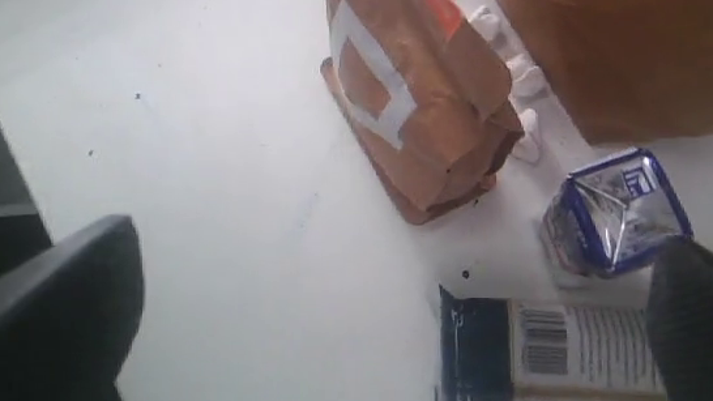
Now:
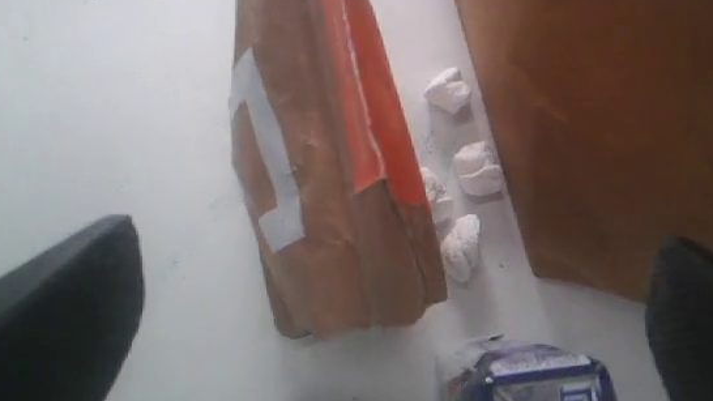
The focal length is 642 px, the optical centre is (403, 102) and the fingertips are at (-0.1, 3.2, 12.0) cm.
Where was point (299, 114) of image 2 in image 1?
[390, 27]
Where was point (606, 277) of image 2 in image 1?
[645, 125]
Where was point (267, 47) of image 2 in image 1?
out of view
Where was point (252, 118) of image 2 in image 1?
[356, 46]
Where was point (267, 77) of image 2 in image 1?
[360, 13]
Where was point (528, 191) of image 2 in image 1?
[564, 76]
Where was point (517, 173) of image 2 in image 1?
[553, 66]
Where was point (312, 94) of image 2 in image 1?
[397, 7]
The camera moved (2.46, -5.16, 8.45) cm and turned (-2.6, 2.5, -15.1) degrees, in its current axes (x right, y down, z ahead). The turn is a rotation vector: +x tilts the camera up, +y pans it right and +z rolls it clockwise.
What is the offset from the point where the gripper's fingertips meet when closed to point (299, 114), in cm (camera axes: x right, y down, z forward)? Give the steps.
Same point in image 1: (390, 27)
Lens distortion: small
Without the rotation = (390, 27) rotated by (2.6, -2.5, 15.1) degrees = (386, -7)
Disparity in y = -7 − 114 = -121 px
Pixels from centre = -7 − 102 = -109 px
Depth = (focal length × move down − pixels from centre × move ahead) ÷ disparity = (642 × (-5.16) − (-109) × 8.45) ÷ (-121) = (-3312.72 − (-921.05)) ÷ (-121) = -2391.67 ÷ (-121) = 19.8 cm
Right of the camera = (x − centre x) × depth ÷ focal length = (299 − 403) × 19.8 ÷ 642 = -3.2 cm
Down from the camera = (y − centre y) × depth ÷ focal length = (114 − 102) × 19.8 ÷ 642 = 0.4 cm
Offset = (right, down, depth) − fingertips = (-3.2, 0.4, 19.8) − (-0.1, 3.2, 12.0) = (-3.1, -2.8, 7.8) cm
Would the fingertips close on that exact spot? no
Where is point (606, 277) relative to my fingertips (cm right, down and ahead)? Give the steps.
Same point in image 1: (645, 125)
Lens distortion: small
Without the rotation = (645, 125) rotated by (2.6, -2.5, 15.1) degrees = (603, 154)
Disparity in y = 154 − 277 = -123 px
Pixels from centre = 154 − 102 = 52 px
Depth = (focal length × move down − pixels from centre × move ahead) ÷ disparity = (642 × (-5.16) − 52 × 8.45) ÷ (-123) = (-3312.72 − 439.4) ÷ (-123) = -3752.12 ÷ (-123) = 30.5 cm
Right of the camera = (x − centre x) × depth ÷ focal length = (606 − 403) × 30.5 ÷ 642 = 9.6 cm
Down from the camera = (y − centre y) × depth ÷ focal length = (277 − 102) × 30.5 ÷ 642 = 8.3 cm
Offset = (right, down, depth) − fingertips = (9.6, 8.3, 30.5) − (-0.1, 3.2, 12.0) = (9.7, 5.1, 18.5) cm
Would the fingertips close on that exact spot? no
